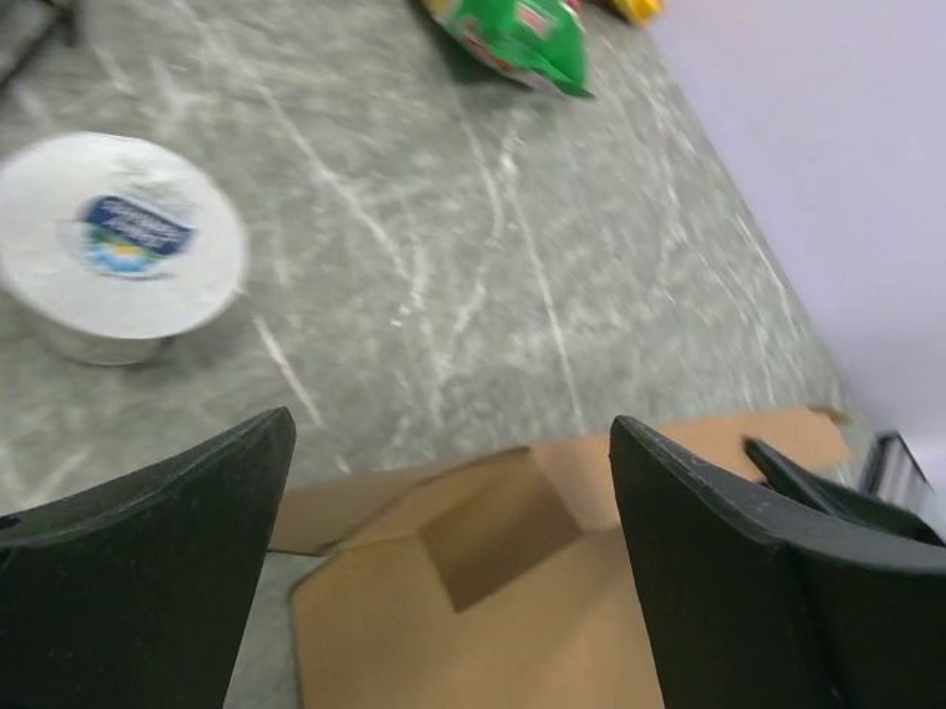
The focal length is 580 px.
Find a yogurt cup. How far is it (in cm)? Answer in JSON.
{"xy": [123, 242], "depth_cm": 18.5}
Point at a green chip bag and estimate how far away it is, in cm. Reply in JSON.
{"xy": [529, 40], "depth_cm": 37.1}
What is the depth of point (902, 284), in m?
0.629
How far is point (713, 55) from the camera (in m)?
0.662
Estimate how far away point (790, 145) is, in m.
0.647
